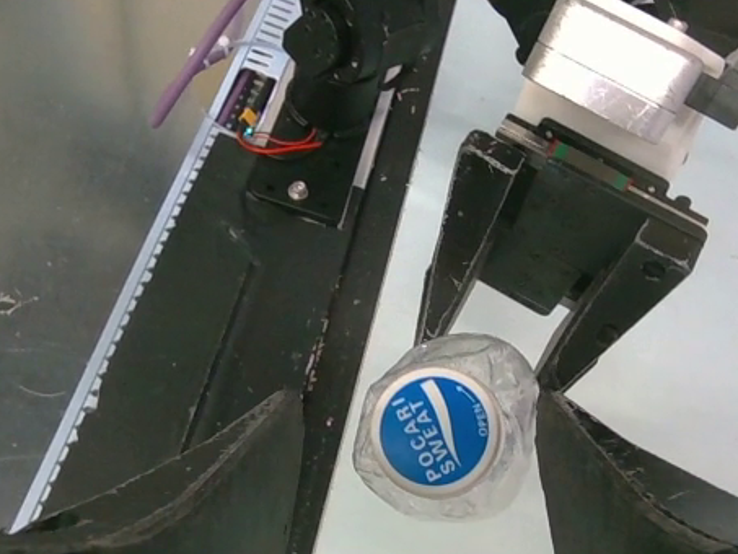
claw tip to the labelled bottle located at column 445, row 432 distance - 12 millimeters
